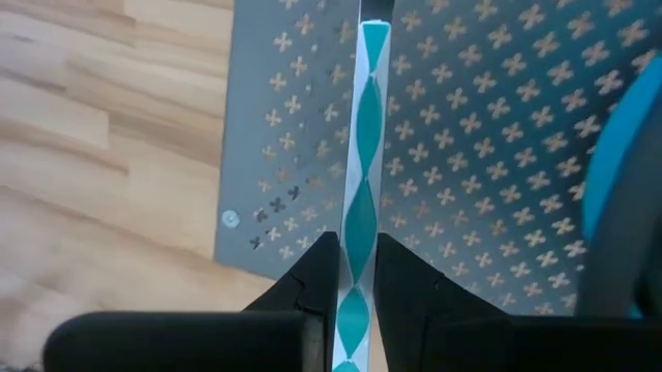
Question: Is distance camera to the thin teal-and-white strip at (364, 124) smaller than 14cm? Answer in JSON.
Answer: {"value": true}

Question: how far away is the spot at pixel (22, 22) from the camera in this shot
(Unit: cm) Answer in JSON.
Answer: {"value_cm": 33.0}

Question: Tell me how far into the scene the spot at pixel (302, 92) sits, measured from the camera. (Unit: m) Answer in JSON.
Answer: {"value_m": 0.138}

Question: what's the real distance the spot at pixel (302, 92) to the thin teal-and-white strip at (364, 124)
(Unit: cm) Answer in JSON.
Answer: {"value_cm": 5.4}

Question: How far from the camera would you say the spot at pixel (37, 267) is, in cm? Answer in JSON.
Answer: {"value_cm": 44.7}

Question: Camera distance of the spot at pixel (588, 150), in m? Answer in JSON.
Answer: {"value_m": 0.124}

